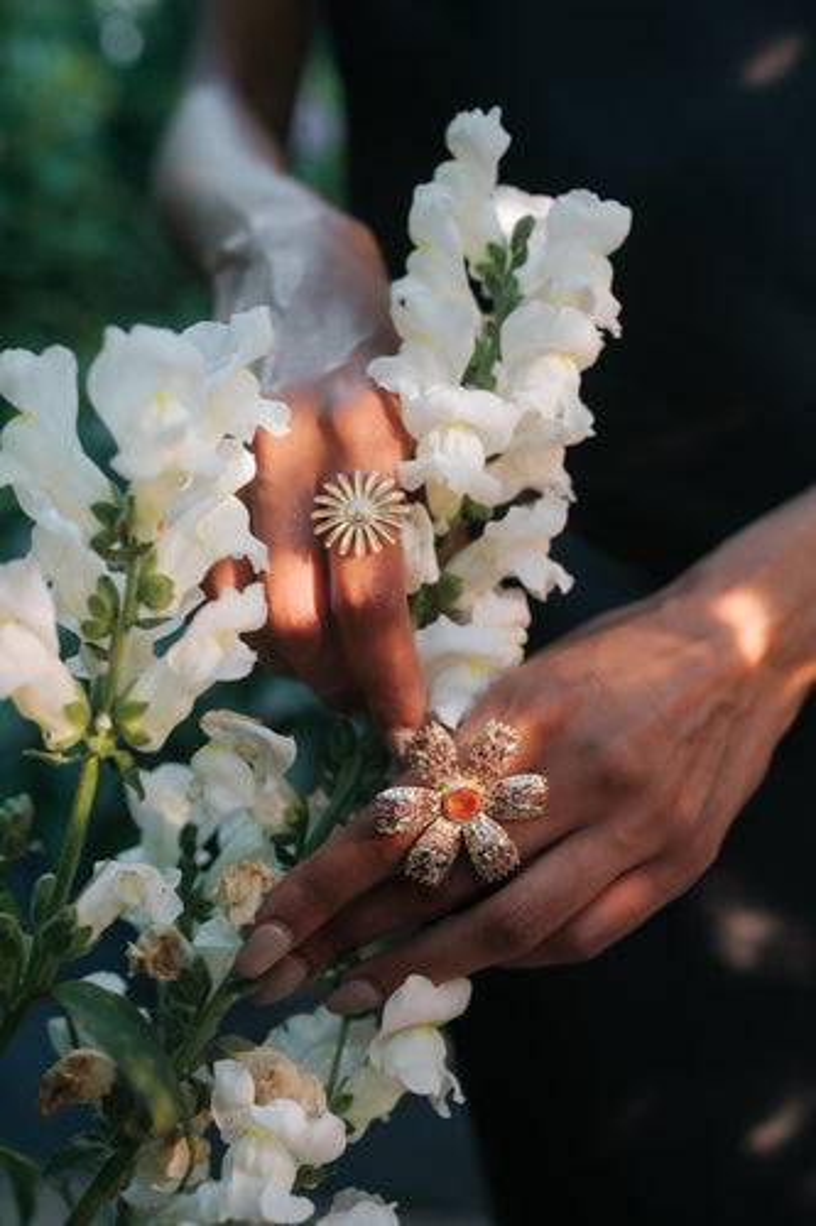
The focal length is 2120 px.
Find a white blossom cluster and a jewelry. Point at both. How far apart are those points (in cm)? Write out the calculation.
White blossom cluster: at (493, 398), depth ≈ 58.7 cm
Jewelry: at (461, 803), depth ≈ 59.7 cm
Gap across the image ≈ 11.3 cm
Depth gap = 59.7 - 58.7 = 1.0 cm
Straight-line distance = sqrt(gap across the image^2 + depth gap^2) = sqrt(11.3^2 + 1.0^2) = 11.3 cm
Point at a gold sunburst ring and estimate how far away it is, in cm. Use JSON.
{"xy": [358, 513], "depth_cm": 59.6}
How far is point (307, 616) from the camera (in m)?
0.613
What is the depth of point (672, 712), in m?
0.642
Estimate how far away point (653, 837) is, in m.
0.635
